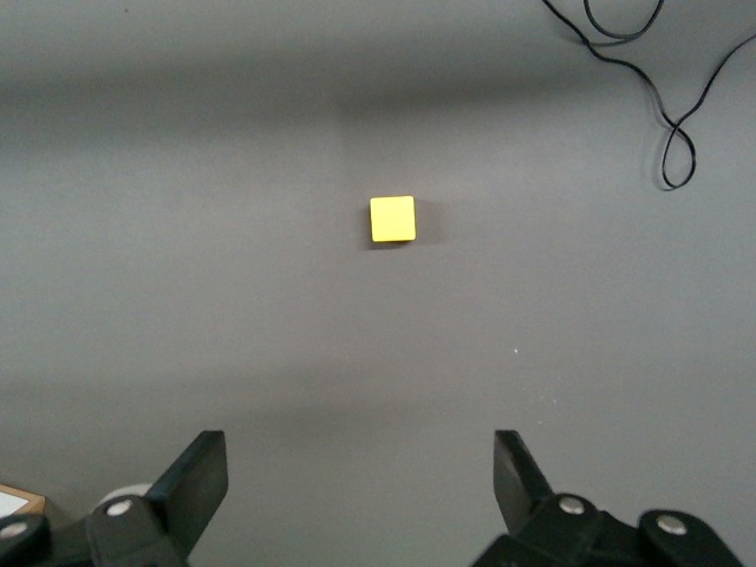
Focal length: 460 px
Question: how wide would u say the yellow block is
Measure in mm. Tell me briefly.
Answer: Best guess: 53 millimeters.

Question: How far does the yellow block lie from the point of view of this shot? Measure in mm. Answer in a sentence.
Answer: I'd estimate 527 millimeters.

